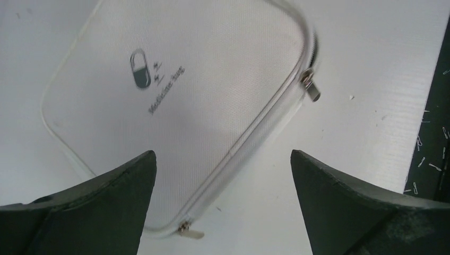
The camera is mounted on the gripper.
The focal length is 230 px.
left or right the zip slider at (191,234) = left
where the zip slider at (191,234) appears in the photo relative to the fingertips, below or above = below
